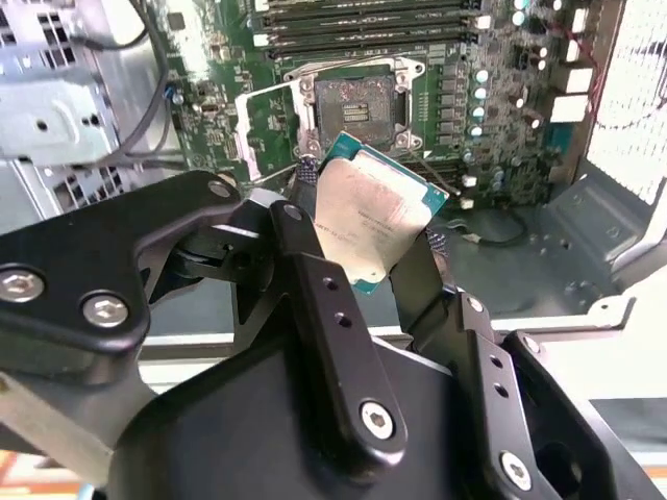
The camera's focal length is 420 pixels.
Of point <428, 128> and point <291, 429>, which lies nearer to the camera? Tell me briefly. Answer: Point <291, 429>.
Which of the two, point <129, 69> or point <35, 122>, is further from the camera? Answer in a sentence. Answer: It would be point <129, 69>.
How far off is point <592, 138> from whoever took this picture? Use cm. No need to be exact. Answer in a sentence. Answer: It's roughly 29 cm from the lens.
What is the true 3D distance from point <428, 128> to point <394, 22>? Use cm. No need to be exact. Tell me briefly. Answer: 8 cm
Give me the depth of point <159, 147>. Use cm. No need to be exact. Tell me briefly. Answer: 35 cm from the camera.
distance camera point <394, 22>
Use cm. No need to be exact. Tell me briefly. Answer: Approximately 28 cm.
